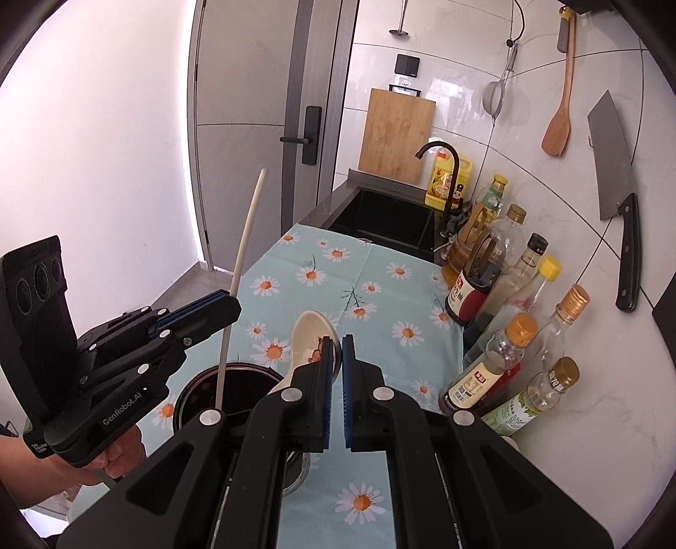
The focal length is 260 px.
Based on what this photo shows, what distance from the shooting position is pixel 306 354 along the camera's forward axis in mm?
143

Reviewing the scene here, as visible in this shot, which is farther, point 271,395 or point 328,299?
point 328,299

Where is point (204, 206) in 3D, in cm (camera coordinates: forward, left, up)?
(147.6, 84.2, 47.9)

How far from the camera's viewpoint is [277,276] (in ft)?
1.767

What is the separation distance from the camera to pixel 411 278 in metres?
0.588

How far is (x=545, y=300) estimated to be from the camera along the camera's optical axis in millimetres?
270

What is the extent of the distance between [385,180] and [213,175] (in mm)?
998

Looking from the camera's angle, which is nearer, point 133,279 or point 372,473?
point 372,473

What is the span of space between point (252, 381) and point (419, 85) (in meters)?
1.057

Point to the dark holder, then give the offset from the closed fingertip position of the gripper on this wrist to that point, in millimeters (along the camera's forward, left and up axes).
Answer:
(230, 390), offset (78, 96, -63)

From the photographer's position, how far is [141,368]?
0.091m

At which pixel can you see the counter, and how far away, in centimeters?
(380,270), 59.6 centimeters

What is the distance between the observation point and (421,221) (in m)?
0.995

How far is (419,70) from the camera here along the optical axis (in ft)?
2.287

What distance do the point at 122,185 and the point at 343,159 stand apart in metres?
1.152

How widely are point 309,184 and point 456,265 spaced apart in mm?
859

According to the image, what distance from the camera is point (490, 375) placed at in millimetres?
267

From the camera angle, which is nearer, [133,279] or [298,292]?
[298,292]

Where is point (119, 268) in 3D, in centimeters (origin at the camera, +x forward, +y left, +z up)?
(110.4, 123.3, 6.7)
